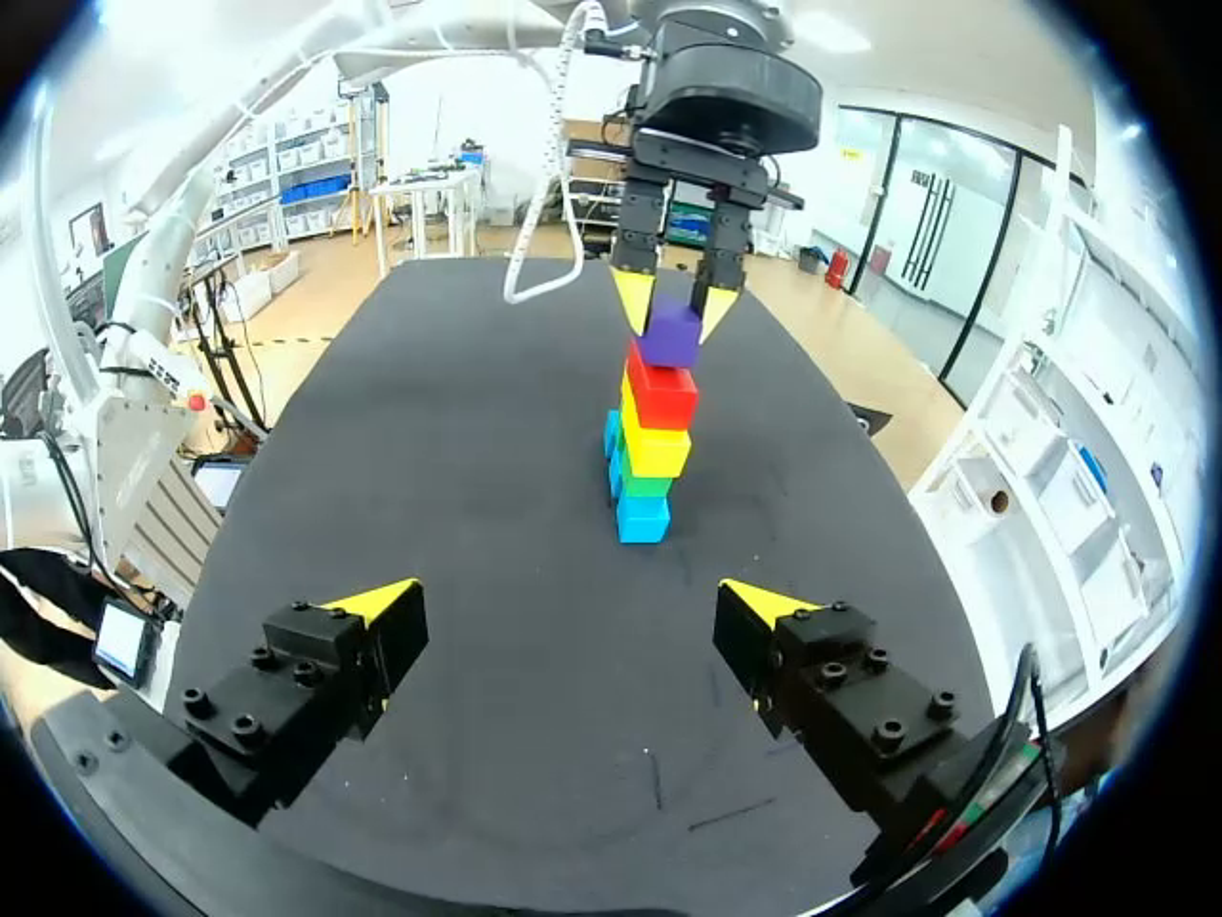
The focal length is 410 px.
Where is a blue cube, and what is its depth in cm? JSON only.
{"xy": [642, 516], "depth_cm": 26.9}
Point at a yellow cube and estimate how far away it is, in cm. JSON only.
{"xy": [655, 449], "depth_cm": 23.8}
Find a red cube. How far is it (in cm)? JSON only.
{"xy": [663, 392], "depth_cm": 22.5}
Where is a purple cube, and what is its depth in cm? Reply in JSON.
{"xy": [669, 342], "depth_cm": 22.0}
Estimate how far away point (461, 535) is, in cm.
27.3
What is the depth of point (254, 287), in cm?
195.7
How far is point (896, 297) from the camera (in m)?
3.240
